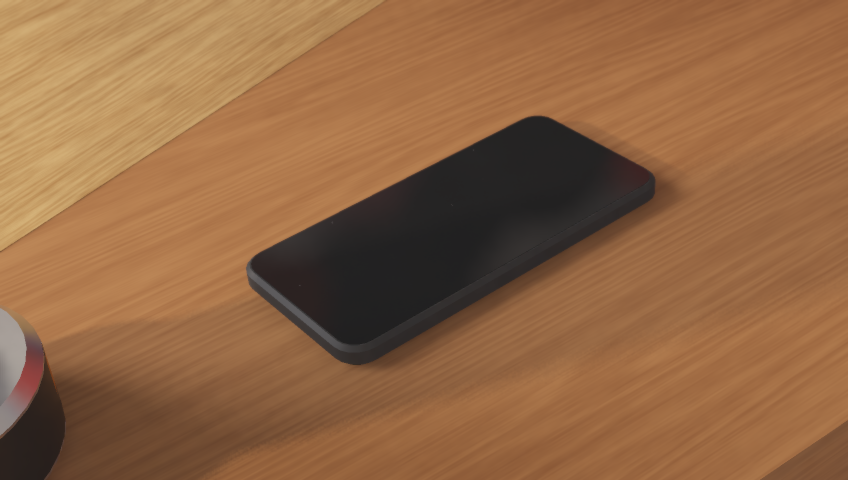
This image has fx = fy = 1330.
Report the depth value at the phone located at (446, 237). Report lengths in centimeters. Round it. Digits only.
46
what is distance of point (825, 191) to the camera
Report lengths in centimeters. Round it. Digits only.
48
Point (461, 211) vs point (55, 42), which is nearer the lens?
point (461, 211)
